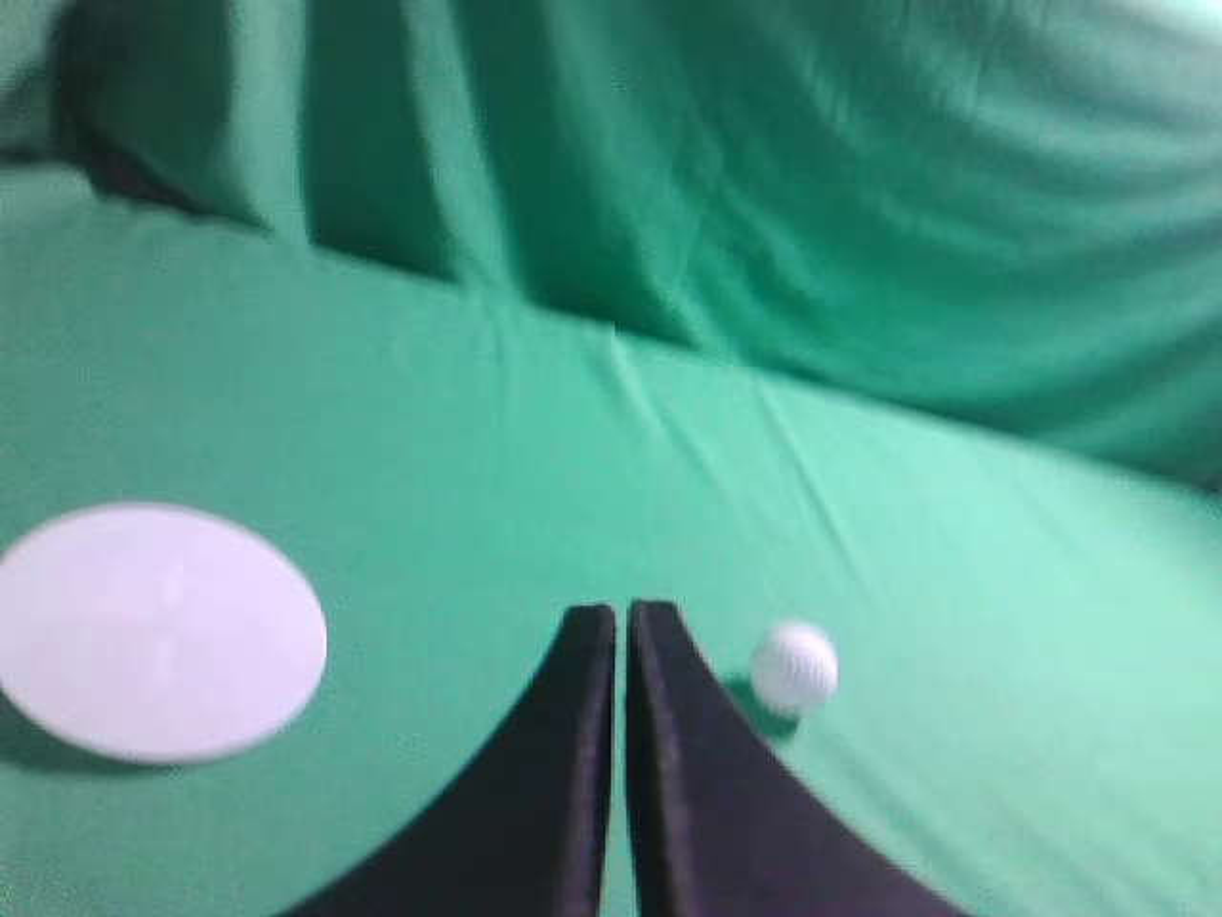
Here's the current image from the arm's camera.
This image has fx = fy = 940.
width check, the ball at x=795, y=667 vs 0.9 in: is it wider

Yes.

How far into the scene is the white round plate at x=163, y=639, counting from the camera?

13.7 in.

